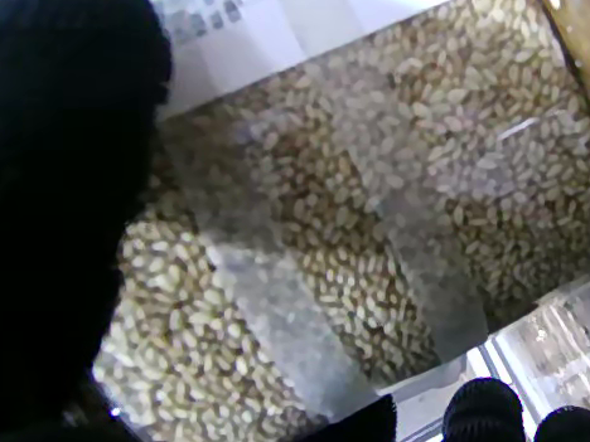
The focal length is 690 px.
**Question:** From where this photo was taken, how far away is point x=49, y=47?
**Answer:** About 7.5 centimetres.

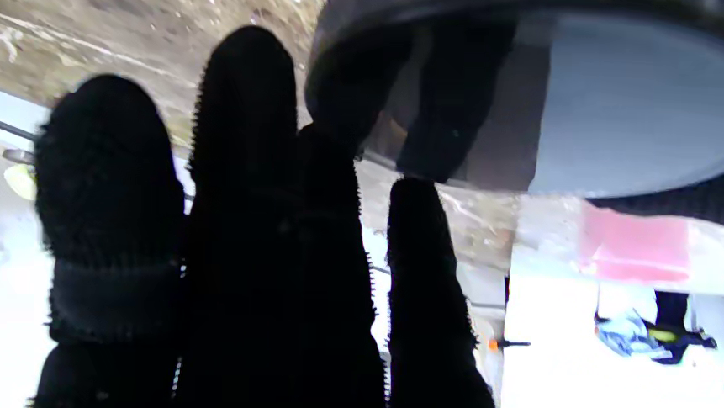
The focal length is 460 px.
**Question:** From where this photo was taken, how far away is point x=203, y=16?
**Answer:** About 24.1 centimetres.

